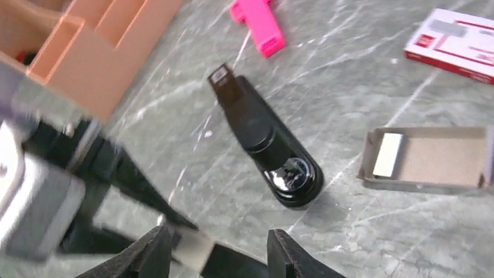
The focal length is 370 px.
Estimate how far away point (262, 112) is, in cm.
25.7
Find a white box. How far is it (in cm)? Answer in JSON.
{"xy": [468, 45], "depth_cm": 25.0}
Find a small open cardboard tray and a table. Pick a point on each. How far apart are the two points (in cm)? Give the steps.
Small open cardboard tray: pixel (445, 159), depth ~ 24.2 cm
Table: pixel (376, 270), depth ~ 24.1 cm
Offset across the image ~ 8.6 cm
Depth offset = 24.2 - 24.1 = 0.1 cm
Total distance = sqrt(offset across the image**2 + depth offset**2) = sqrt(8.6**2 + 0.1**2) = 8.6 cm
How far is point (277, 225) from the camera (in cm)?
29.1
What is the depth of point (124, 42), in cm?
45.4
